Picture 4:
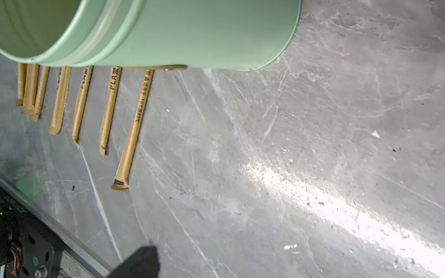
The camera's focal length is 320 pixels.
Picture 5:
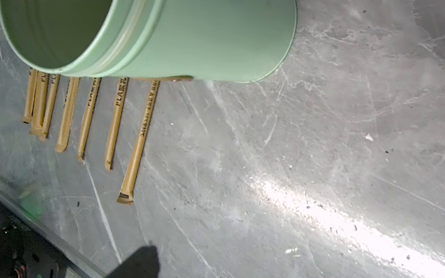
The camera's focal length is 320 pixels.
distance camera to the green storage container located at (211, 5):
17.2 cm
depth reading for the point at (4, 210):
53.7 cm
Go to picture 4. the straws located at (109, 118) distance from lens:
38.1 cm
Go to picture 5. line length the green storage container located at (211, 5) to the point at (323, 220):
17.7 cm
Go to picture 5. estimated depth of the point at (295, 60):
25.5 cm
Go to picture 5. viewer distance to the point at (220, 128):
31.0 cm
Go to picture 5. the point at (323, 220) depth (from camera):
25.4 cm
